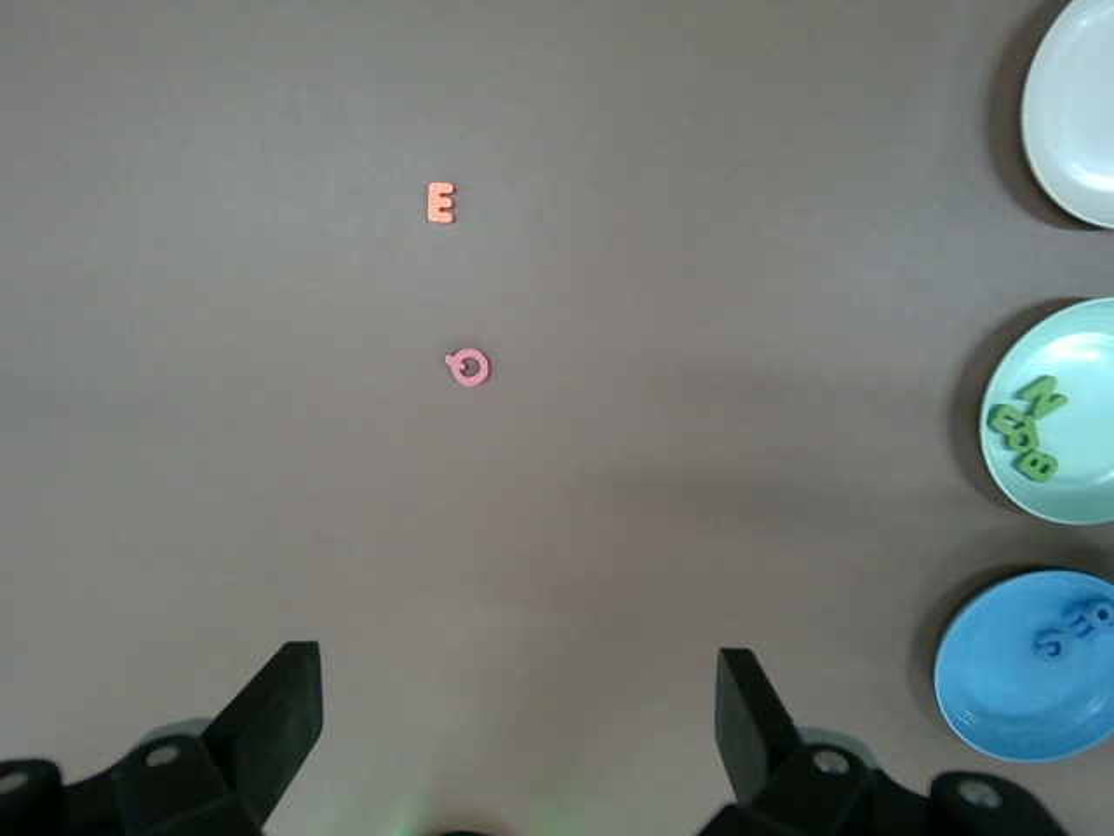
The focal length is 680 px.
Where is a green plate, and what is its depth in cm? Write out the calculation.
Location: (1069, 347)
Opposite edges: (1046, 319), (1046, 518)
Size in pixels = 518 − 319 = 199 px
True size ≈ 17.7 cm
Distance from the camera = focal length × true size / size in pixels = 680 × 17.7 / 199 = 60.5 cm
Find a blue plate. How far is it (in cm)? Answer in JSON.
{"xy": [1022, 706], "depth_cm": 65.6}
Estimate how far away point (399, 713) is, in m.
0.671
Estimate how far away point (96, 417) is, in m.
0.611
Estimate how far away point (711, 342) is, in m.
0.590
